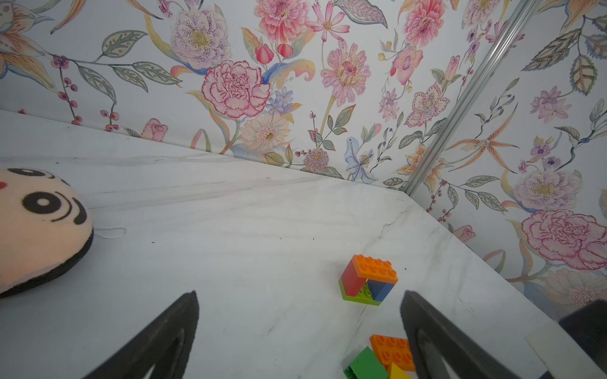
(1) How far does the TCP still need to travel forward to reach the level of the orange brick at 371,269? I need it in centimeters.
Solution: About 15.7 centimeters.
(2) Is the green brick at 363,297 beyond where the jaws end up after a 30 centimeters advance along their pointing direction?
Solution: No.
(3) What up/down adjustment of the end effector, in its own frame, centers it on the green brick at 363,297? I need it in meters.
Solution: 0.197 meters down.
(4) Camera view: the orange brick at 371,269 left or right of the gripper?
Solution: Right.
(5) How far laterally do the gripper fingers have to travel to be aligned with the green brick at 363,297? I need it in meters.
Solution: 0.094 meters right.
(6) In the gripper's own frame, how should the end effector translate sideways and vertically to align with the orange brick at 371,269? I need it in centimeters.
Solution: 10.1 centimeters right and 14.9 centimeters down.
